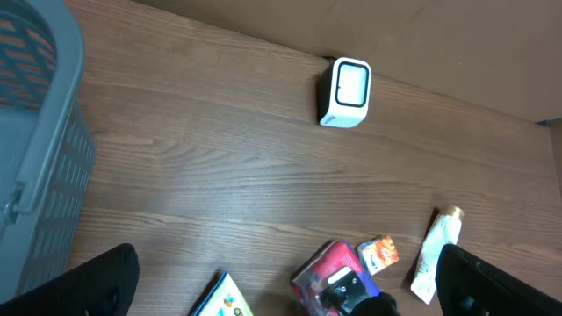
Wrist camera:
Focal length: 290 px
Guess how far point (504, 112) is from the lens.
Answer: roughly 84.8 centimeters
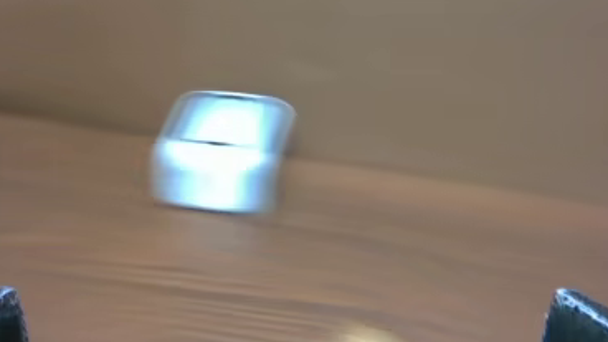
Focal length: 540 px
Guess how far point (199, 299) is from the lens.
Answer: roughly 42.7 centimeters
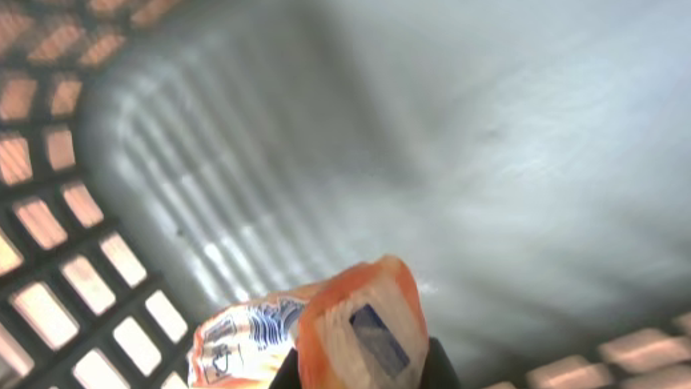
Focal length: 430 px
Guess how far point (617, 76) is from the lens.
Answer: roughly 18.7 centimeters
